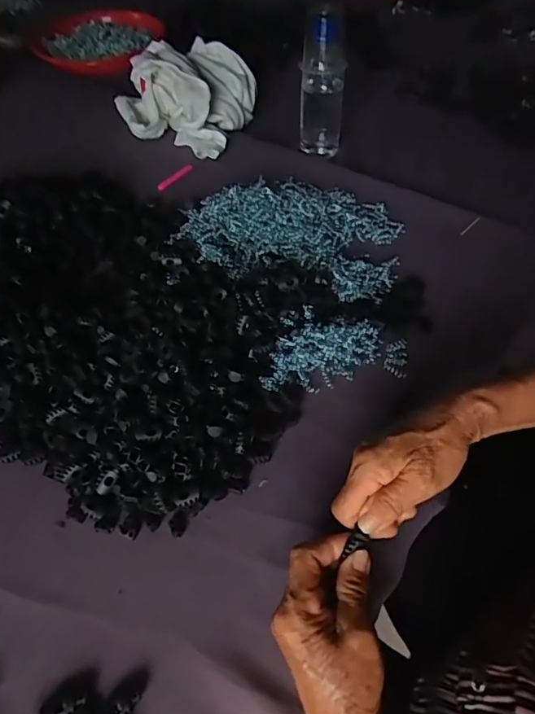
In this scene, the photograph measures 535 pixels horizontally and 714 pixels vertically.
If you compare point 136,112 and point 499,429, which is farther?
point 136,112

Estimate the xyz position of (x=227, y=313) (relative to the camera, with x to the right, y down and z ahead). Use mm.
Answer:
(-39, -43, 487)

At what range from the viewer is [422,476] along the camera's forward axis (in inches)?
12.61

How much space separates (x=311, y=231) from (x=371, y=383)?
21.3 cm

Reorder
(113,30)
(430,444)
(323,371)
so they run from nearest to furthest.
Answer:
(430,444) → (323,371) → (113,30)

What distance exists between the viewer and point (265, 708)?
1.041 feet

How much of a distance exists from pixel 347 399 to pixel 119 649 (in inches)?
10.71

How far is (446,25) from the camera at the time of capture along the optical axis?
1.092 meters

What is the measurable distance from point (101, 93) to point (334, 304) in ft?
1.983

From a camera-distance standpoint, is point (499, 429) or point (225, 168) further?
point (225, 168)

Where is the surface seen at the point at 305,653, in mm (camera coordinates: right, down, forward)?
(22, 173, 287)

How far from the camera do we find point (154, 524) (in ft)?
1.271

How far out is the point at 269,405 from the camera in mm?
451

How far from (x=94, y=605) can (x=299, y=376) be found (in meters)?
0.254

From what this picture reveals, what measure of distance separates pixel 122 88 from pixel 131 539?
29.41 inches

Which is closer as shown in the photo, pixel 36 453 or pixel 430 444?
pixel 430 444

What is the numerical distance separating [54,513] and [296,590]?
214 millimetres

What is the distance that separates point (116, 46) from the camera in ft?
3.217

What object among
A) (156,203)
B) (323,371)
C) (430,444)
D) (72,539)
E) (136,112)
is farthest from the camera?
(136,112)

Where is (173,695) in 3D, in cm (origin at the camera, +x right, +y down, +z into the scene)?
(-6.2, 22.4, 32.3)

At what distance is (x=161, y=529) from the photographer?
1.270 feet

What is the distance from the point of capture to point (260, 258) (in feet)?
1.881

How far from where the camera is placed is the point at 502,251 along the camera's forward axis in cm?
61.1
